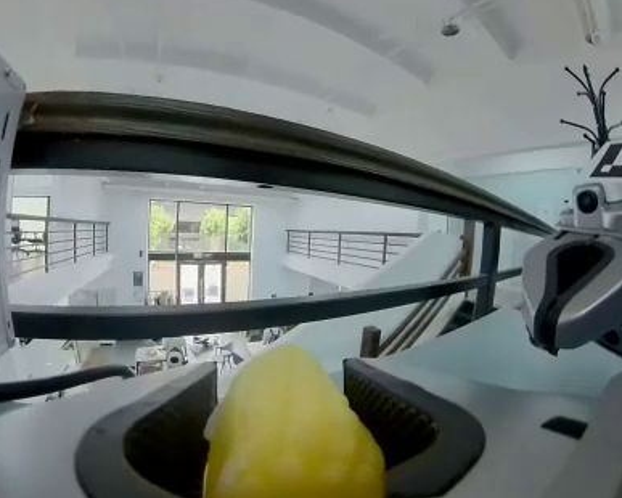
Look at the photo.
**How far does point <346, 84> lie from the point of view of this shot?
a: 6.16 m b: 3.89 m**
b

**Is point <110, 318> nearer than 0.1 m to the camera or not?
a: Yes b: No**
b

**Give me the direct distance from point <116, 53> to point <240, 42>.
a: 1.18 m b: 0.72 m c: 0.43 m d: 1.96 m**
d

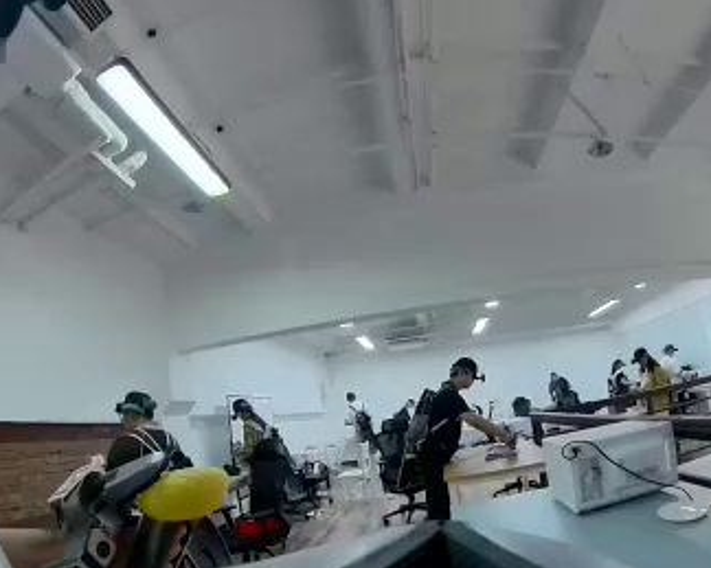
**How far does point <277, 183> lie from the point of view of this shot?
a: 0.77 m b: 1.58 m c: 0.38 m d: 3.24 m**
d

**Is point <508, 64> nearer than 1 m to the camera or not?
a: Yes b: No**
b

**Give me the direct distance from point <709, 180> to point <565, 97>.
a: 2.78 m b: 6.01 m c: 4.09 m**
a

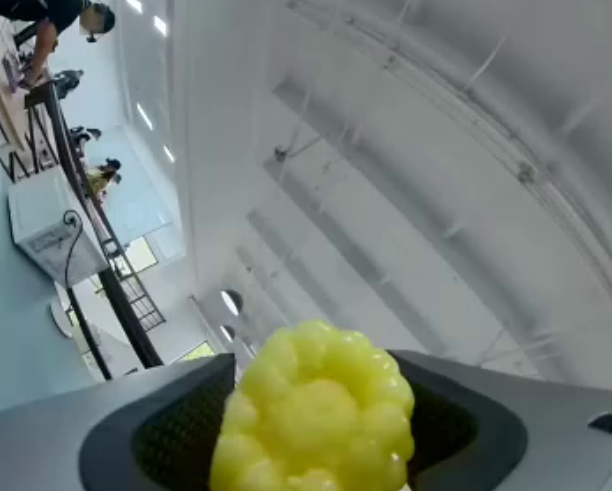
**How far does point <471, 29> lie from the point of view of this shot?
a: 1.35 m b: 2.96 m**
a

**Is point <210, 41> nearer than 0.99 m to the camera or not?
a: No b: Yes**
a

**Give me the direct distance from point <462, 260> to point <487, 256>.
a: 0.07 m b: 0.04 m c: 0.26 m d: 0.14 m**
c

